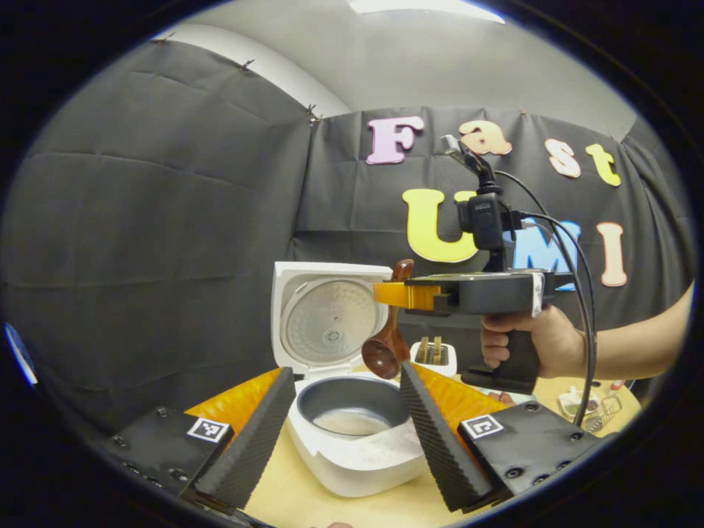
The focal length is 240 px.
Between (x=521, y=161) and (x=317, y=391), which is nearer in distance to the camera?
(x=317, y=391)

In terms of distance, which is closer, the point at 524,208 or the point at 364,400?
the point at 364,400

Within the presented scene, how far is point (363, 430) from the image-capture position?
37.8 cm

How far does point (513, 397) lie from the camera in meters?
0.474

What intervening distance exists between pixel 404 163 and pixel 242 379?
127.9cm

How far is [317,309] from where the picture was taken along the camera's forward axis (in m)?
0.408

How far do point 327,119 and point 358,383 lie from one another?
1440 mm

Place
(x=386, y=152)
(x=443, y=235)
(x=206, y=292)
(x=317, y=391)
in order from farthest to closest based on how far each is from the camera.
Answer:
1. (x=386, y=152)
2. (x=443, y=235)
3. (x=206, y=292)
4. (x=317, y=391)

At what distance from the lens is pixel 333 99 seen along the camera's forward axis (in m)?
2.061

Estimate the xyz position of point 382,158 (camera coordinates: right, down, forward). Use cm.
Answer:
(14.6, -55.7, 98.5)

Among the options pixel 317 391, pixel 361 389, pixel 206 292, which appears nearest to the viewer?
pixel 317 391

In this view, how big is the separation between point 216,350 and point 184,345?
0.139m

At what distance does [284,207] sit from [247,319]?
586mm

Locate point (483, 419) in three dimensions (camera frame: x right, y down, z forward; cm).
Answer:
(5.4, 7.0, 6.2)

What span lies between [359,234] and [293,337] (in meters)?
0.668

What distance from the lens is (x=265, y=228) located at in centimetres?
92.3

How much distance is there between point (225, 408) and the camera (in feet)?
0.258

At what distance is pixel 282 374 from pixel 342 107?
308.3 centimetres

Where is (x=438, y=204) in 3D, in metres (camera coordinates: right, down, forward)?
(0.349, -0.270, 0.873)

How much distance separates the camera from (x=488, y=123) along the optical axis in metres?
0.780

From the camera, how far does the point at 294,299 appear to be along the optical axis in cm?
37.6

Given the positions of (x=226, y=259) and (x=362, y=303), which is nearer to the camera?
(x=362, y=303)

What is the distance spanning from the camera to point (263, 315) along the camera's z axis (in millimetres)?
919
